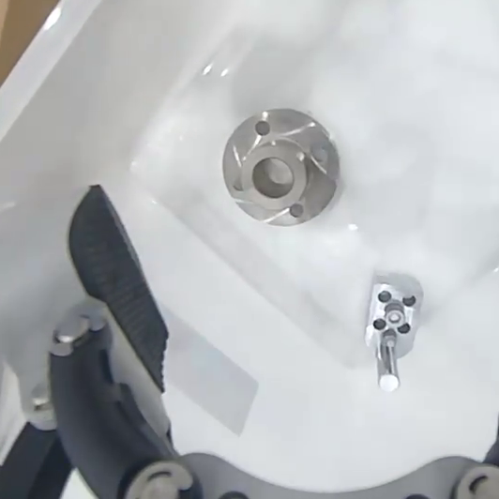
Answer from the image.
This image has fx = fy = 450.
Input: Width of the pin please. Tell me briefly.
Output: Maybe 0.026 m.
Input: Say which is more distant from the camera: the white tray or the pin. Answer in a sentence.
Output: The farther one is the pin.
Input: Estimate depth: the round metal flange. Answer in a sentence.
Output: The depth is 0.206 m.
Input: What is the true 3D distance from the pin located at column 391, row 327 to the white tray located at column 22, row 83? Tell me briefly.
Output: Looks like 0.193 m.
